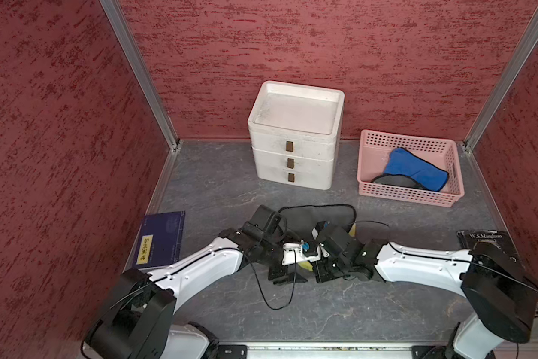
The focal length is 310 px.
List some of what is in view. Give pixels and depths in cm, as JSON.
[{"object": "blue grey dishcloth", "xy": [403, 168], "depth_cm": 114.1}, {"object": "white three-drawer storage unit", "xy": [295, 128], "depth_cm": 92.7}]
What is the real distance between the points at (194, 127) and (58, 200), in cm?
58.3
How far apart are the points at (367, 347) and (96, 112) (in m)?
0.93
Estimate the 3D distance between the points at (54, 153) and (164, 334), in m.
0.51
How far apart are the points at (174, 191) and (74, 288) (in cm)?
40.4
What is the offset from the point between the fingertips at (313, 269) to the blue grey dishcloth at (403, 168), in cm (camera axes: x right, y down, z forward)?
33.7, -28.4, 27.5
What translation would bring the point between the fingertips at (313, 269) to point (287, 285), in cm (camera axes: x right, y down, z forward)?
-7.3, 5.0, 1.3
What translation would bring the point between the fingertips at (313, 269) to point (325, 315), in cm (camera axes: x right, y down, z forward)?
3.3, 11.1, -3.8
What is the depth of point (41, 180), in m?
0.65
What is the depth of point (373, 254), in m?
0.63
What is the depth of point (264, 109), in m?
0.99
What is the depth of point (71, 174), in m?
0.73
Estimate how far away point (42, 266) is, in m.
0.66
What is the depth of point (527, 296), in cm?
47.1
